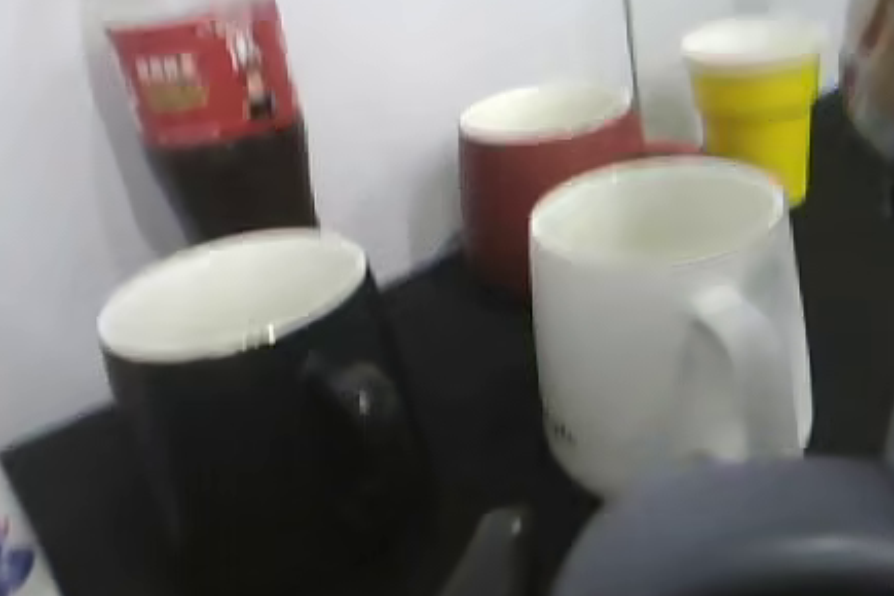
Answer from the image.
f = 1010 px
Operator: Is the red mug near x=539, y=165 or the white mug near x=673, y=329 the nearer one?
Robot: The white mug is closer.
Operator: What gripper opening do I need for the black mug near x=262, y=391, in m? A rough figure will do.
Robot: Around 0.08 m, I'd say.
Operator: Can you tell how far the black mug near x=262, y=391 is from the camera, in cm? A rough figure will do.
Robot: The black mug near x=262, y=391 sits about 28 cm away.
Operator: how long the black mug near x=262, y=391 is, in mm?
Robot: Roughly 118 mm at its longest.
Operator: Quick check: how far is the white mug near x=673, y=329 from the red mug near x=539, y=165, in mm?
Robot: I'd say 158 mm.
